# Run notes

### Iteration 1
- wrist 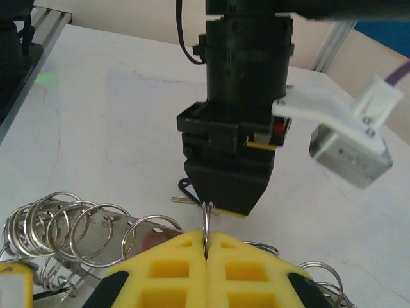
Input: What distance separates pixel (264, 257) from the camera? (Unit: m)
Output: 0.072 metres
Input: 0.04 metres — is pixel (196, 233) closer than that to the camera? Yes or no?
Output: no
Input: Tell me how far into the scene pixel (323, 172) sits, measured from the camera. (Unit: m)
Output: 0.375 metres

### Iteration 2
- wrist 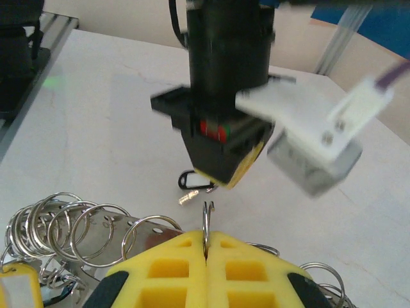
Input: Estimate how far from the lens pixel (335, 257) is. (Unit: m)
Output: 0.267 metres
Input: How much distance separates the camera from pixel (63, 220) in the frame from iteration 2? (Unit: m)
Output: 0.129 metres
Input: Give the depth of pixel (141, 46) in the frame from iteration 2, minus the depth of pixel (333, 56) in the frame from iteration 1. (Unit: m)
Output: -0.199 metres
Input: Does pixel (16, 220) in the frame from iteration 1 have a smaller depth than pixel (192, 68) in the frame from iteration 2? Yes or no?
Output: yes
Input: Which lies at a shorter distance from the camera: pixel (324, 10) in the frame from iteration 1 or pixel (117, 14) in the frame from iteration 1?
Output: pixel (324, 10) in the frame from iteration 1
